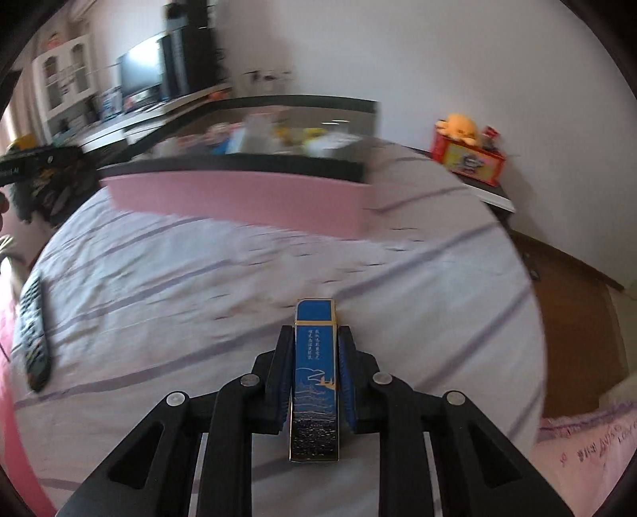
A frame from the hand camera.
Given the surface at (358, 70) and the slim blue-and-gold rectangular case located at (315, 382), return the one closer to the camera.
The slim blue-and-gold rectangular case located at (315, 382), by the look of it.
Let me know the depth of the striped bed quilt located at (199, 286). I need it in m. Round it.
The camera is 0.14 metres from the striped bed quilt located at (199, 286).
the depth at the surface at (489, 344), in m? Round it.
0.11 metres, roughly.
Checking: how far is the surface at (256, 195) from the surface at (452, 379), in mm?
Straight line: 168 millimetres.
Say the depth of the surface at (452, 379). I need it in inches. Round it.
Roughly 4 inches.
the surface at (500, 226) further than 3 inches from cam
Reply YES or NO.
YES
